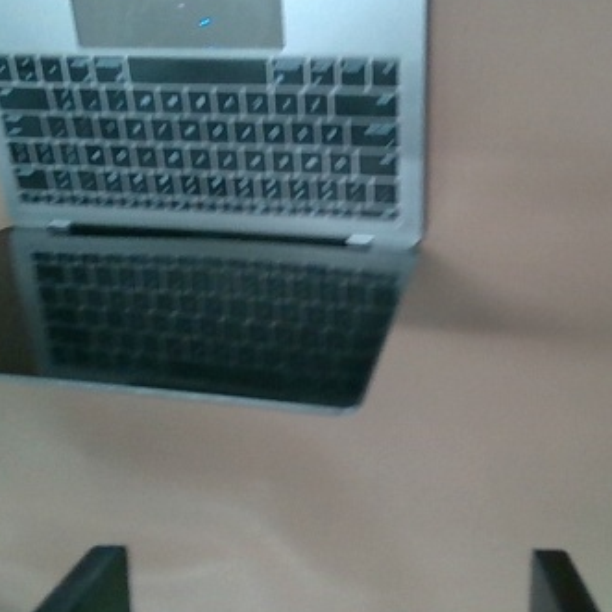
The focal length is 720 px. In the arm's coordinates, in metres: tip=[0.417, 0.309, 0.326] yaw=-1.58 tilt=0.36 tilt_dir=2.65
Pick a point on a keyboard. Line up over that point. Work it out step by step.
Keyboard: at (261, 137)
Spot straight below the gripper: (451, 185)
Offset right in the picture ≈ -0.121 m
Offset up in the picture ≈ 0.029 m
Picture right, in the arm's axes = (cos(yaw), sin(yaw)) = (cos(-1.58), sin(-1.58)) = (-0.009, -1.000)
Picture up, in the arm's axes = (-sin(yaw), cos(yaw)) = (1.000, -0.009)
Move = offset right × picture right + offset up × picture up = -0.121 × (-0.009, -1.000) + 0.029 × (1.000, -0.009) = (0.030, 0.121) m
New position = tip + move = (0.417, 0.309) + (0.030, 0.121) = (0.447, 0.430) m
Length of the move = √(0.030² + 0.121²) = 0.125 m
Lined up to begin with (within 0.02 m)? 0.125 ≥ 0.02, so no
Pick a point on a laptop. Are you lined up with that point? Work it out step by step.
Laptop: at (196, 56)
Spot straight below the gripper: (451, 185)
Offset right in the picture ≈ -0.159 m
Offset up in the picture ≈ 0.079 m
Picture right, in the arm's axes = (cos(yaw), sin(yaw)) = (cos(-1.58), sin(-1.58)) = (-0.009, -1.000)
Picture up, in the arm's axes = (-sin(yaw), cos(yaw)) = (1.000, -0.009)
Move = offset right × picture right + offset up × picture up = -0.159 × (-0.009, -1.000) + 0.079 × (1.000, -0.009) = (0.080, 0.158) m
New position = tip + move = (0.417, 0.309) + (0.080, 0.158) = (0.497, 0.467) m
Length of the move = √(0.080² + 0.158²) = 0.177 m
Lined up (within 0.02 m)? 0.177 ≥ 0.02, so no
